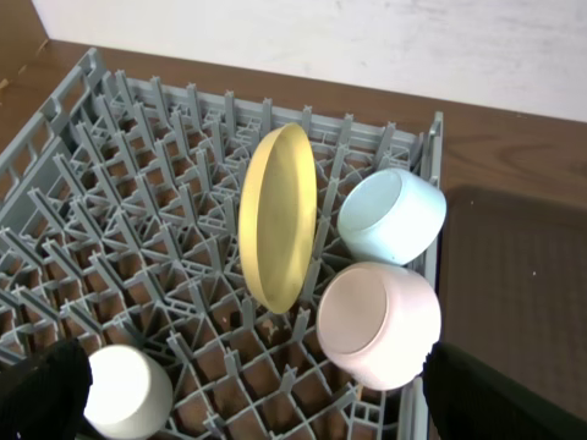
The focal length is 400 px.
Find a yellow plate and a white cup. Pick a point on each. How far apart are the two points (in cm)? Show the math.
Yellow plate: pixel (279, 188), depth ≈ 40.7 cm
White cup: pixel (393, 212), depth ≈ 38.6 cm
Gap across the image ≈ 11.2 cm
Depth gap = 40.7 - 38.6 = 2.1 cm
Total distance = √(gap across the image² + depth gap²) = √(11.2² + 2.1²) = 11.4 cm
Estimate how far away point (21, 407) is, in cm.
7.1
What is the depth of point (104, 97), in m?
0.590
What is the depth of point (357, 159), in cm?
56.1
